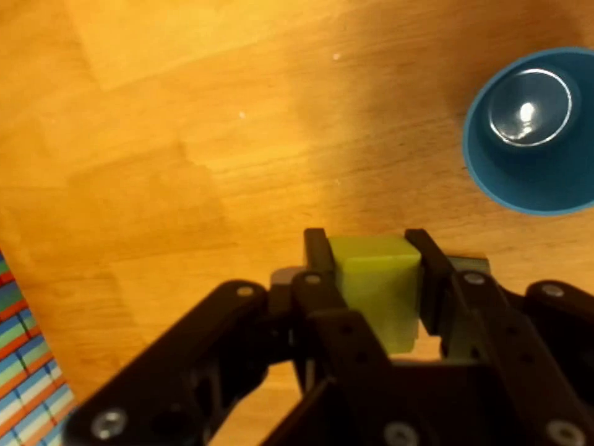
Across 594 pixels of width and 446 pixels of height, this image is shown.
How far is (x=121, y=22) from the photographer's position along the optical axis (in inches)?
14.94

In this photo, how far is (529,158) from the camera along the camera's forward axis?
0.300 meters

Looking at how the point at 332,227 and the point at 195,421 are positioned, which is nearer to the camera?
the point at 195,421

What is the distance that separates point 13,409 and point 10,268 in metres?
0.167

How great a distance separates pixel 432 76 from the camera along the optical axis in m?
0.318

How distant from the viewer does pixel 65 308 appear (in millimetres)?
540

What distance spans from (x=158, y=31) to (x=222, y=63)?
0.062 meters

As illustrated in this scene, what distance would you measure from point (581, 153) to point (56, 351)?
0.604 m

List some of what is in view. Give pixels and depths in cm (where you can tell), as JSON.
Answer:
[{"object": "green block", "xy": [469, 264]}, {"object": "yellow block", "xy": [378, 285], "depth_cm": 14.5}]

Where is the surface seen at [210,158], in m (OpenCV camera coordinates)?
(-0.077, -0.057, 0.400)

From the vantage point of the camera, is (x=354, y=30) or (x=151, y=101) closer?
(x=354, y=30)

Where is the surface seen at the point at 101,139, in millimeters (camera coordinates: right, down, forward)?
(-187, -80, 432)

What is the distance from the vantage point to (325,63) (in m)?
0.338

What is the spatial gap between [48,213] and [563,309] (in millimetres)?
507

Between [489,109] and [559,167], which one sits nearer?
[559,167]

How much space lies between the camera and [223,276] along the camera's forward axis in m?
0.444

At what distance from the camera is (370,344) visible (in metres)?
0.092

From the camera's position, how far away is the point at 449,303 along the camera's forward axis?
127mm
